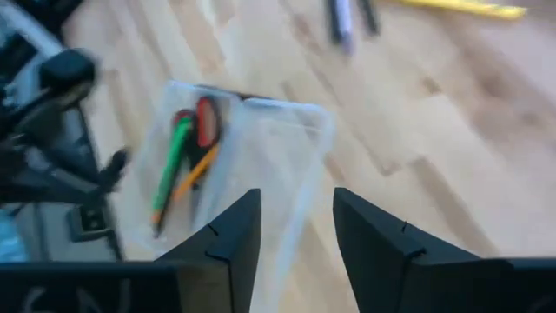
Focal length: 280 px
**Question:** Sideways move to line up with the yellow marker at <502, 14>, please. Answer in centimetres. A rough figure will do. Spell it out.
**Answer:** right by nineteen centimetres

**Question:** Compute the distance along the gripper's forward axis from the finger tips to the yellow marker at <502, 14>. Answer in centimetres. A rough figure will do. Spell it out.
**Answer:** eighteen centimetres

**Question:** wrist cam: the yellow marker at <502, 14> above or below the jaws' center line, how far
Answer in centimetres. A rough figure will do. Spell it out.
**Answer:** up by nine centimetres

